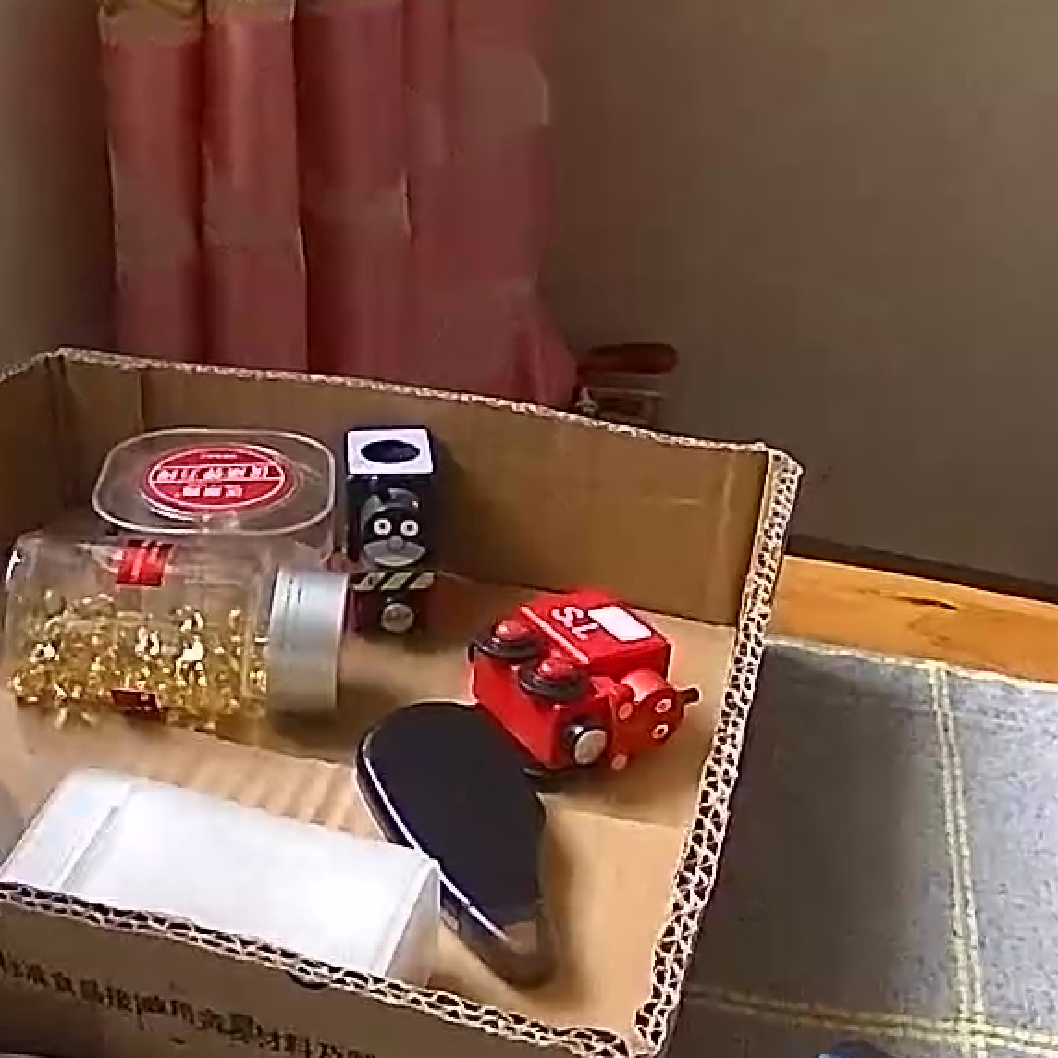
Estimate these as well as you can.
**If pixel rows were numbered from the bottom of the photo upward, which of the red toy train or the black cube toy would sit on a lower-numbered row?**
the red toy train

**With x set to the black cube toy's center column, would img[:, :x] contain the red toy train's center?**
no

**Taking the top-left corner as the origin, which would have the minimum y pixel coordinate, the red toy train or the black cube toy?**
the black cube toy

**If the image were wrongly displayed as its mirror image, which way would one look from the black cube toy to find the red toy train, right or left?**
left

